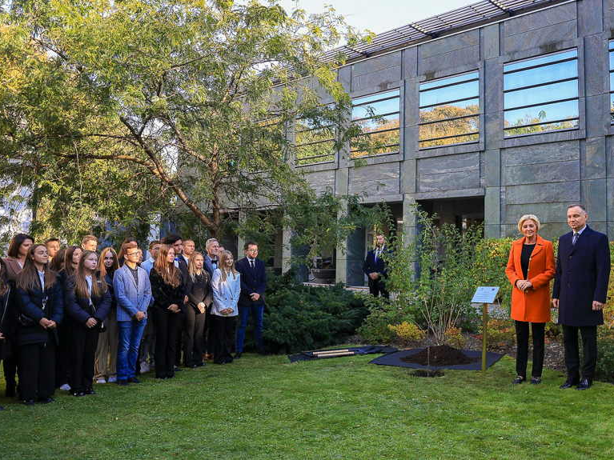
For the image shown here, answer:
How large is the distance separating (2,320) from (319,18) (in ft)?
28.4

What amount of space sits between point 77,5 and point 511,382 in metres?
9.29

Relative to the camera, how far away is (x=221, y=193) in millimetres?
13557

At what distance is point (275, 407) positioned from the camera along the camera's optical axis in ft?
21.5

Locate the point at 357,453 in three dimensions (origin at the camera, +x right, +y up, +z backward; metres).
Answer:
(0.43, -1.90, -4.98)

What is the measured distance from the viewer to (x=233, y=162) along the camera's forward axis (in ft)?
40.5

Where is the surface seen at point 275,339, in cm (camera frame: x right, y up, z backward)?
(-55, -194, -1034)

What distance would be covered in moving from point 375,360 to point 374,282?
13.6 feet

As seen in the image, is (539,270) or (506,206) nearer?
(539,270)

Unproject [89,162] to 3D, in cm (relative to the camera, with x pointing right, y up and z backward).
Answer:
(-451, 141, -1210)

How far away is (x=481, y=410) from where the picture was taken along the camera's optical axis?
6302 mm

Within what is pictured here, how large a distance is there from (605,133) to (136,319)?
529 inches

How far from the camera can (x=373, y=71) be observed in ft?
71.6

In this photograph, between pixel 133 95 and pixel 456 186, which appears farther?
pixel 456 186

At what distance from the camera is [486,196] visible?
1823cm

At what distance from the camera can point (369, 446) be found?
16.9 ft

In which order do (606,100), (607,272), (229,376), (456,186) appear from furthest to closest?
(456,186), (606,100), (229,376), (607,272)

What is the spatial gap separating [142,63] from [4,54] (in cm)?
265

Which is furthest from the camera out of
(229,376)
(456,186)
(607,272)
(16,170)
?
(456,186)

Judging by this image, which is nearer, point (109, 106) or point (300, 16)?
point (109, 106)

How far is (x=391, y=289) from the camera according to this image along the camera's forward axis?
1138 centimetres

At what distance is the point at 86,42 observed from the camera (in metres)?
9.54

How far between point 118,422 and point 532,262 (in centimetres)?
541
